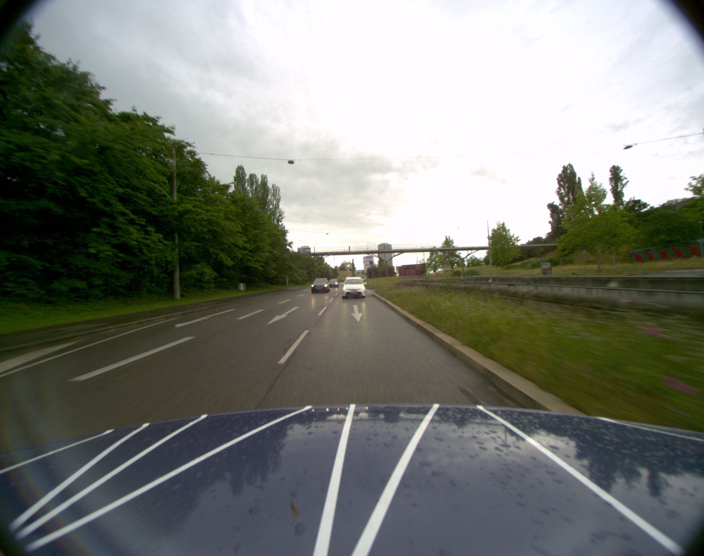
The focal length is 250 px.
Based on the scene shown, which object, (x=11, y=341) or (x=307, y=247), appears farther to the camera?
(x=307, y=247)

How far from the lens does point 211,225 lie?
2016cm

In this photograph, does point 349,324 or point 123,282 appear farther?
point 123,282

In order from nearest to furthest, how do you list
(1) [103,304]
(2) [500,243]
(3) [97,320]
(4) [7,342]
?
(4) [7,342] < (3) [97,320] < (1) [103,304] < (2) [500,243]

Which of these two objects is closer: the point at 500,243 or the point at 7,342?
the point at 7,342

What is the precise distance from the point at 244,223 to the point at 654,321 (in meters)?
29.9

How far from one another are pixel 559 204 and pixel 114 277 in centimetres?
8941

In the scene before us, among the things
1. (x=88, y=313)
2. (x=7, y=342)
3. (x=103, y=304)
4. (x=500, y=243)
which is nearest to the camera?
(x=7, y=342)

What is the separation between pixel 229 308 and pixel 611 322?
1626cm

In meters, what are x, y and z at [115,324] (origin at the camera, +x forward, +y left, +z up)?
(9.45, 9.09, -1.66)

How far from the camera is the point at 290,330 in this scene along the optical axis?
8137 millimetres

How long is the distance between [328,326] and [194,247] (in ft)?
55.3

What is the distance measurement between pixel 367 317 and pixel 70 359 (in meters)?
8.04

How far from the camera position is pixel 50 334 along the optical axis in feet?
25.6

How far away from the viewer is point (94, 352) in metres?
6.29

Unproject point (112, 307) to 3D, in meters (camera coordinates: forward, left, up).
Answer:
(13.50, 13.18, -1.45)

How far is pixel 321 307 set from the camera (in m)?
13.8

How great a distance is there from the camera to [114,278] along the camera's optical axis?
13.6 metres

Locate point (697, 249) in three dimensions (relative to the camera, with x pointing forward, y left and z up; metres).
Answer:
(31.85, -44.32, 4.07)

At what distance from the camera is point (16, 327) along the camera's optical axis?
8.71 m

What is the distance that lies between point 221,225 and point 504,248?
52.3 meters

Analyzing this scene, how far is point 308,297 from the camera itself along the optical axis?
823 inches

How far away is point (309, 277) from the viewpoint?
59099 mm
